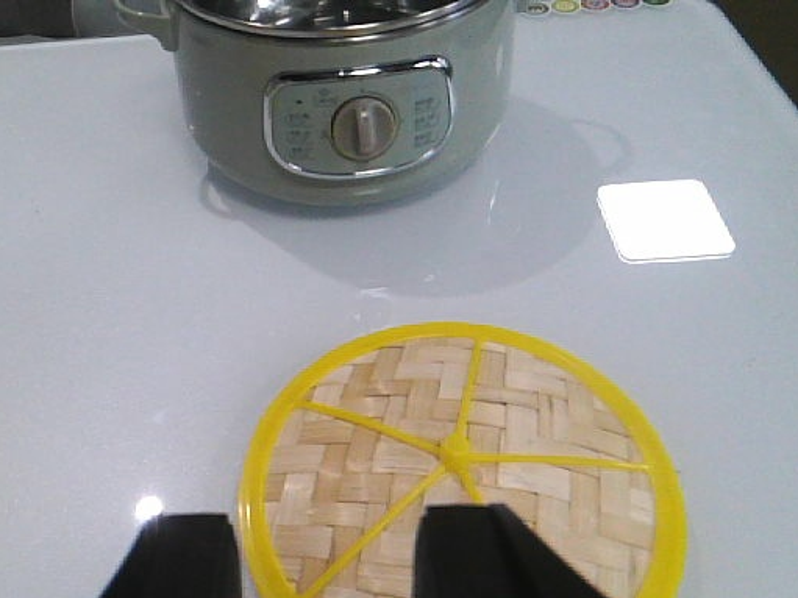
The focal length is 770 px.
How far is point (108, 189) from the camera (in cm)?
60.0
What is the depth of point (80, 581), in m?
0.390
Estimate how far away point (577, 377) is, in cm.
42.5
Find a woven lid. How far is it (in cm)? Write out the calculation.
Location: (414, 417)
Edges: (256, 585), (649, 423)
Span in the image = √((649 - 256)² + (585 - 423)²) = 425 px
Physical span ≈ 22.0 cm
Distance = focal length · physical span / span in the image = 770 · 22.0 / 425 = 39.9 cm
